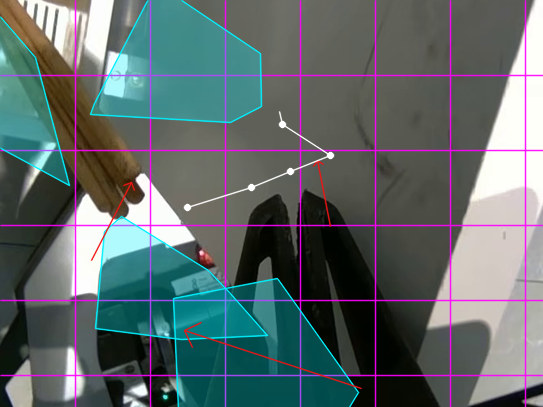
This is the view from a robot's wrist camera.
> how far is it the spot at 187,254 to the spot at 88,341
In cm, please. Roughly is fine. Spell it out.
Seventeen centimetres.
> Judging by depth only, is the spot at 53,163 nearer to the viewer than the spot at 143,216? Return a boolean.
False
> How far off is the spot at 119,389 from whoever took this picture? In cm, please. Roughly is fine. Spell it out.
Seventy centimetres.
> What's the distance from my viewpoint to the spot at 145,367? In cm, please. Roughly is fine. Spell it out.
Seventy centimetres.
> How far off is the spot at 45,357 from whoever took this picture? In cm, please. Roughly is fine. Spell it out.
Sixty-two centimetres.
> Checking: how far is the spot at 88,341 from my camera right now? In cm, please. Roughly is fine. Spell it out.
Sixty-four centimetres.
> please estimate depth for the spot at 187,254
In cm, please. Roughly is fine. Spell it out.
Sixty-seven centimetres.
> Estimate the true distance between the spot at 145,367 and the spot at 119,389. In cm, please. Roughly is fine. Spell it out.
Five centimetres.
